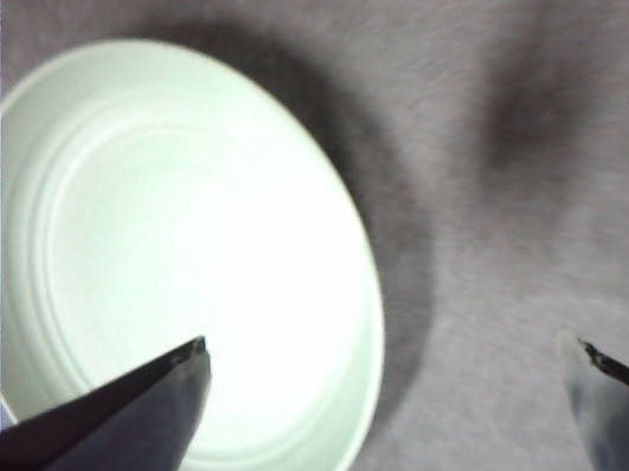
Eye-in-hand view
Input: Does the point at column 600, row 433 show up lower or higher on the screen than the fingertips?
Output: Lower.
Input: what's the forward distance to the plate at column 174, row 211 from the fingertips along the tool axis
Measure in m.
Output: 0.095 m.
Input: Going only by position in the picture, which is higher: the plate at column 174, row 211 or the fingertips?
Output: The plate at column 174, row 211.
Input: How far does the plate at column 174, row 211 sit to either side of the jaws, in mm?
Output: 87 mm to the left.
